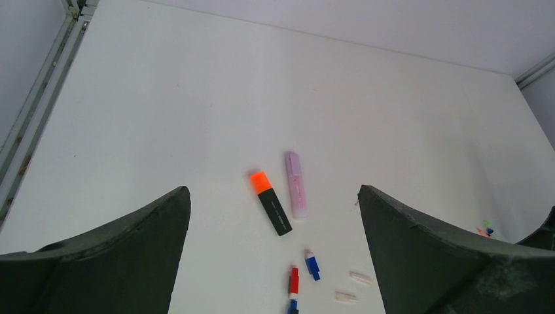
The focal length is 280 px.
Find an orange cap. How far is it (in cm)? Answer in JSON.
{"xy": [259, 180], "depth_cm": 45.3}
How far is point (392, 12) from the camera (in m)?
0.646
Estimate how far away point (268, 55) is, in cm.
61.2
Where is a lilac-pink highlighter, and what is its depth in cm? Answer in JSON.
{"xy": [292, 157], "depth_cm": 49.6}
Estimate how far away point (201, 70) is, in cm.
54.6
